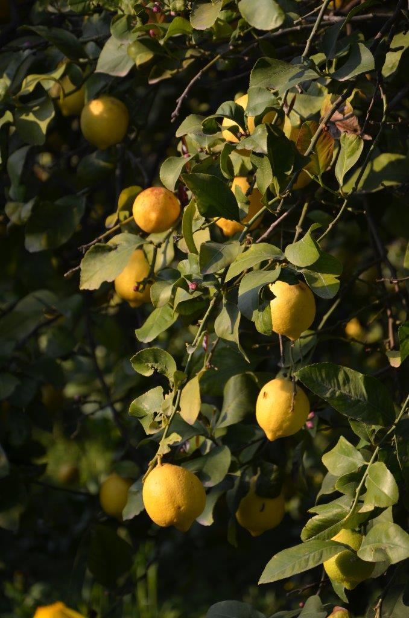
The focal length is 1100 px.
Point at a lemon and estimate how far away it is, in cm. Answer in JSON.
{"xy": [281, 408], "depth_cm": 136.1}
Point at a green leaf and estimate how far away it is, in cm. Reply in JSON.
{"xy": [350, 392], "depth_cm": 126.2}
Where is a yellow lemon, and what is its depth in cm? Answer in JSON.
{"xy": [173, 496], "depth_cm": 129.5}
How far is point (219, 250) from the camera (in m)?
1.290
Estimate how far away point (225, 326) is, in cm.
132.1
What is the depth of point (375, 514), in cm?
124.0
